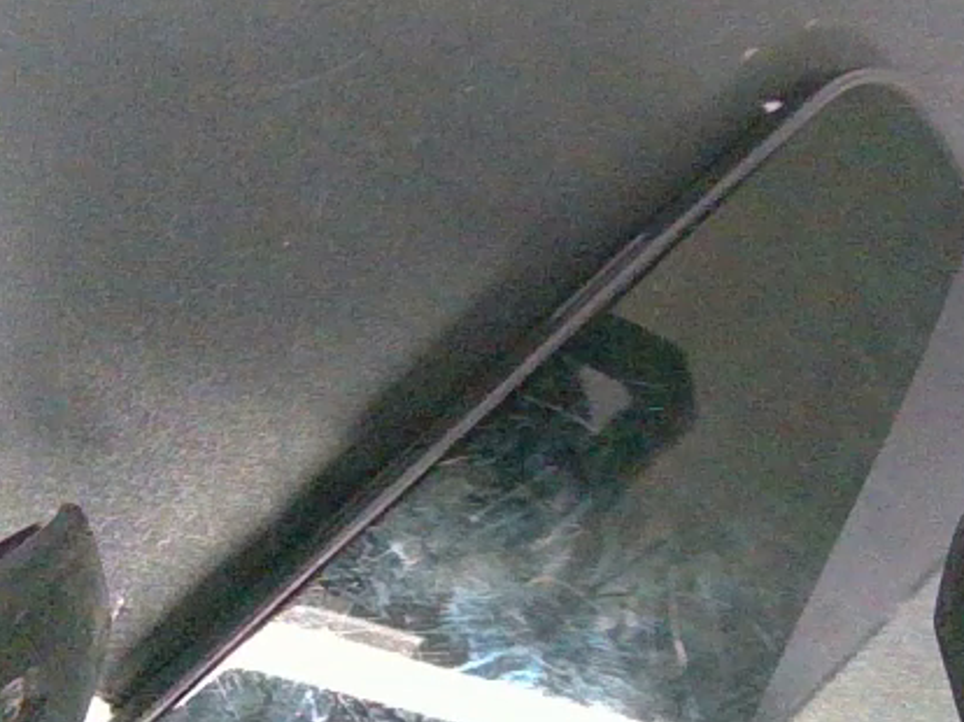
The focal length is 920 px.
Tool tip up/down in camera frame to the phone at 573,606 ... Down
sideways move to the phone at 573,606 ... Right 0.3 in
